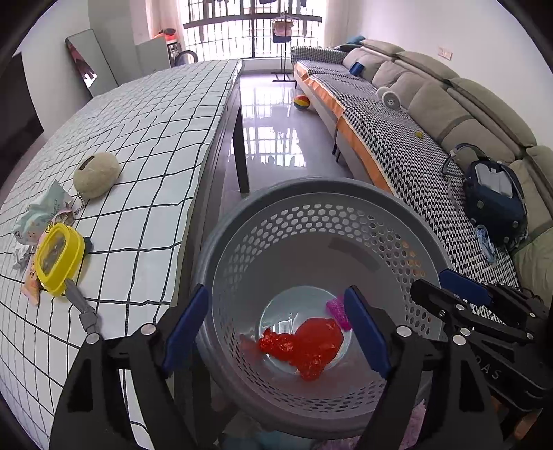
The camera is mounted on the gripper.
How far from the camera would you say the checked tablecloth near [145, 145] is, in centimetres?

Somewhere near 24.3 cm.

Estimate the camera's range to the crumpled red plastic bag near [304, 343]. I need it in centimetres.

Roughly 30.3 cm from the viewpoint.

Depth-wise, how much farther is the sofa near [432, 138] than the grey perforated basket near [311, 194], in centimetres?

Roughly 65.7 cm farther from the camera.

How long would a straight line from the pink shuttlecock near [337, 310] to the ball near [301, 102] be, in centimetres?

It's about 207.6 cm.

The ball near [301, 102] vs the pink shuttlecock near [337, 310]: how much deeper into the scene is the first, in centimetres?

Roughly 148.4 cm.

Which one is more distant from the lens: the surface at [225, 101] or the surface at [246, 99]?

The surface at [246, 99], I'd say.

